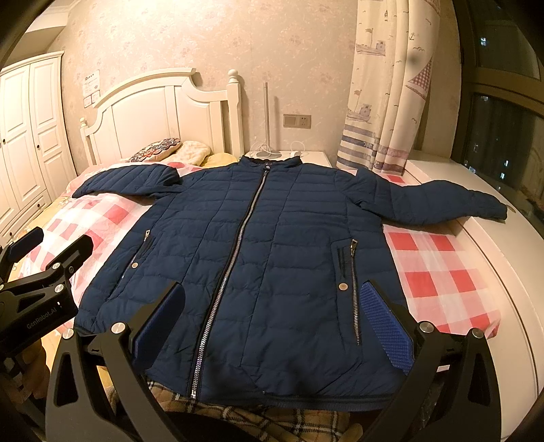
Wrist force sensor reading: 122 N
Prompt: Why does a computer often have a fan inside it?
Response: The fan moves air to carry heat away from parts such as the processor.

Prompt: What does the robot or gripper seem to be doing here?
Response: It seems to be handling a jacket laid out on a bed, perhaps to fold it.

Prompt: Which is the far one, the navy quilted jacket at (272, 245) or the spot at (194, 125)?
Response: The spot at (194, 125).

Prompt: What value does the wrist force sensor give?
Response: 122 N

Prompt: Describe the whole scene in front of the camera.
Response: A dark blue quilted jacket is spread out on a bed with its sleeves stretched to the sides. The bed has a checked sheet and a white headboard, with a white wardrobe on the left and a curtain and dark window on the right. Black gripper parts with blue pads reach in from the bottom of the view.

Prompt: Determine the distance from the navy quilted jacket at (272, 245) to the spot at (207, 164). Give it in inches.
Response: 38.7 inches.

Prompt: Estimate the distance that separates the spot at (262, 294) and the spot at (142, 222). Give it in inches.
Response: 12.9 inches.

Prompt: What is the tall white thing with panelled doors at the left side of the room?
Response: It is a wardrobe.

